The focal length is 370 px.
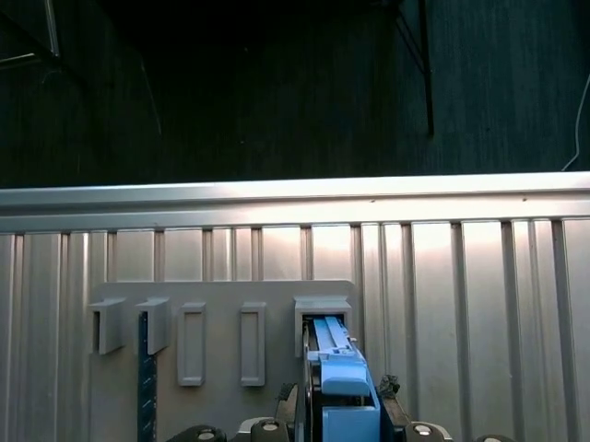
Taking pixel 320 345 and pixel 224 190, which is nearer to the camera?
pixel 320 345

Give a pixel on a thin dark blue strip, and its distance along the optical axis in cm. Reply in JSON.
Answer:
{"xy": [145, 377], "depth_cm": 25.9}

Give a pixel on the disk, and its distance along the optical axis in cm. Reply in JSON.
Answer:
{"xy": [336, 367], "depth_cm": 13.1}

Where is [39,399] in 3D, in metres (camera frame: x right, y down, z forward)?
(-0.203, 0.138, 0.287)

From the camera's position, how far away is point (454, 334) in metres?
0.283

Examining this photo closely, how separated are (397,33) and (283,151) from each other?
50.0cm

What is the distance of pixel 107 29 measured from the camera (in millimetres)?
1145

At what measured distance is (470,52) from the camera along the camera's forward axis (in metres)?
1.084

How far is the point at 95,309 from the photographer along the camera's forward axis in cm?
26.0

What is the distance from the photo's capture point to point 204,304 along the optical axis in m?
0.276

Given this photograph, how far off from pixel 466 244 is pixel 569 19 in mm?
1237

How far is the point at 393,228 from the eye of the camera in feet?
0.948

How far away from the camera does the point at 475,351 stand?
0.923 ft

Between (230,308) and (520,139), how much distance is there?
1103mm

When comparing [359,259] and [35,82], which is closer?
[359,259]

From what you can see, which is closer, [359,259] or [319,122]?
[359,259]

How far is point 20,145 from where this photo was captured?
3.691 ft

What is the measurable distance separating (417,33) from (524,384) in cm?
108.2

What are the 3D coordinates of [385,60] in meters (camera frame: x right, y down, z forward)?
(0.272, -0.495, 1.088)
